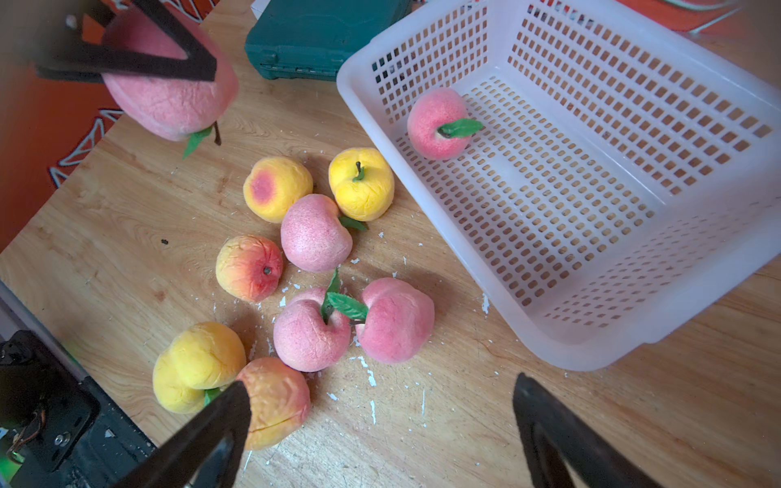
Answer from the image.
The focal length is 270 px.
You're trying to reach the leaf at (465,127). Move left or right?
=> right
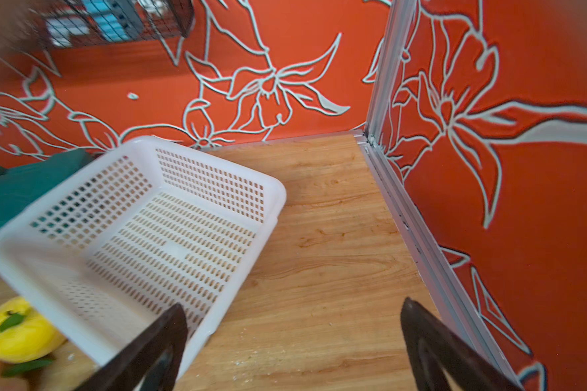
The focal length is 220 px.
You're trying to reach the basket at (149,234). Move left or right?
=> left
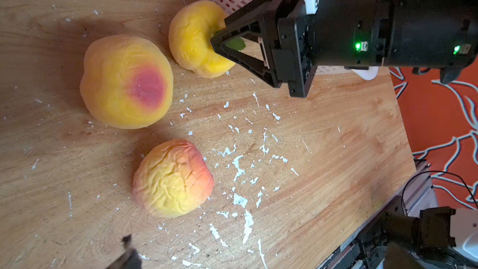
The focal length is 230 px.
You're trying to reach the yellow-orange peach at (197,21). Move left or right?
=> left
